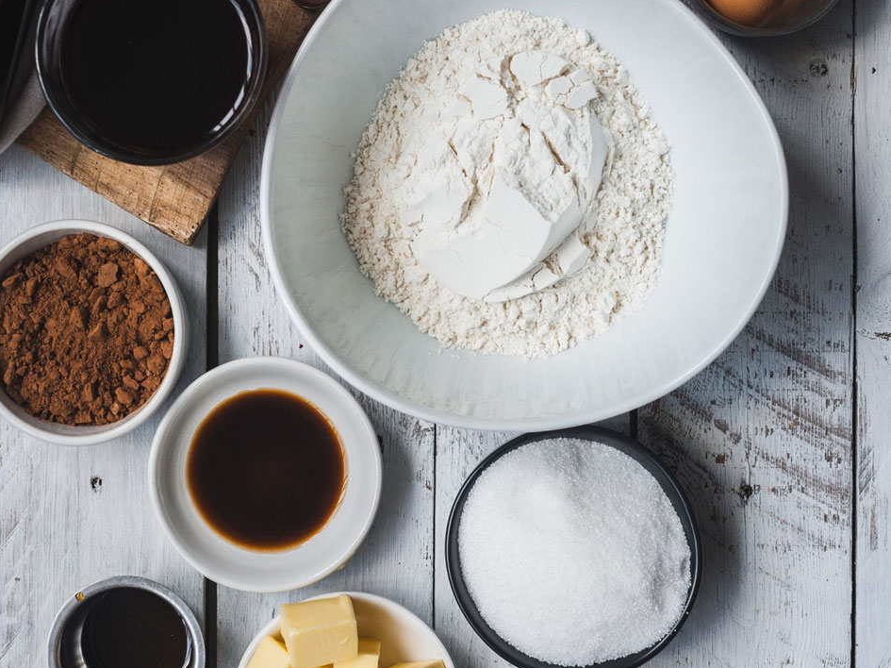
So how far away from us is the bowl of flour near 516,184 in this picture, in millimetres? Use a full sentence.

The bowl of flour near 516,184 has a depth from the camera of 516 mm.

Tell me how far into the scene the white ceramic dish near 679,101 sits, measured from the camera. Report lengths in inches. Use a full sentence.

From where the picture was taken, the white ceramic dish near 679,101 is about 21.4 in away.

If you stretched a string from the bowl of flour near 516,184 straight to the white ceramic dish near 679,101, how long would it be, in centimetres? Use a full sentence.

The 3D distance between the bowl of flour near 516,184 and the white ceramic dish near 679,101 comes to 9.2 cm.

